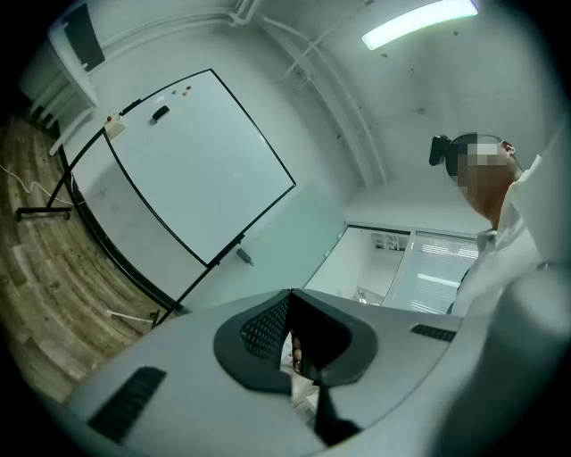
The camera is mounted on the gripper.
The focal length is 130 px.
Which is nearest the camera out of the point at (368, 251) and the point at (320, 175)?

the point at (320, 175)

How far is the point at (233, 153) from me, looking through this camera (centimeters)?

79 centimetres

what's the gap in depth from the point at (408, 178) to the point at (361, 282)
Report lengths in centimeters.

85 centimetres

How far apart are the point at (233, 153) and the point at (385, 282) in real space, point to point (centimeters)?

312 centimetres

